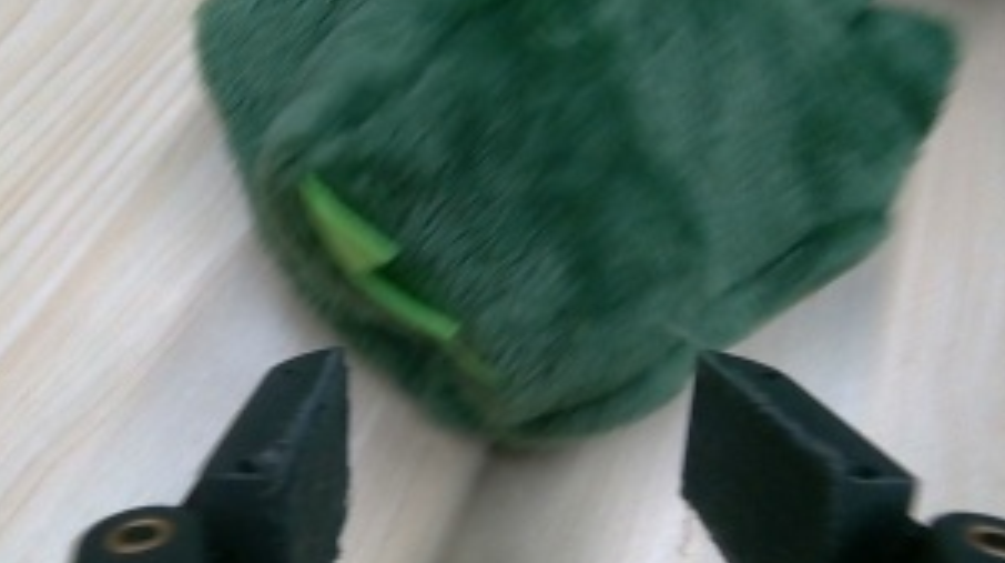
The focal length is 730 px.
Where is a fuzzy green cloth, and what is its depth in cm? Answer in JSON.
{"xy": [577, 151], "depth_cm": 13.3}
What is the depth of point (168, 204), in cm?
18.2
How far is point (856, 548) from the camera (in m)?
0.07
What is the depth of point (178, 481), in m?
0.15
